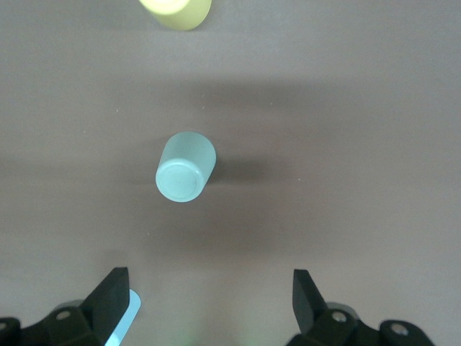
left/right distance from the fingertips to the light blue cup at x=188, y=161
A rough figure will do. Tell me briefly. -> About 4cm to the left.
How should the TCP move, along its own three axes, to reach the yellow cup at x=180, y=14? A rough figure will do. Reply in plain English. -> 4cm to the left, 20cm up and 12cm forward, relative to the hand.
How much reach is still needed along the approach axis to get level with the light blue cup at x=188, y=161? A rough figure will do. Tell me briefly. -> About 16cm along the axis.
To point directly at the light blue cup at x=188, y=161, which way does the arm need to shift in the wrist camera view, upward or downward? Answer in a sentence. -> I'd say up.
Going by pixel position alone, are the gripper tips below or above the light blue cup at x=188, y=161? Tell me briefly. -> In the image, the gripper tips are below the light blue cup at x=188, y=161.
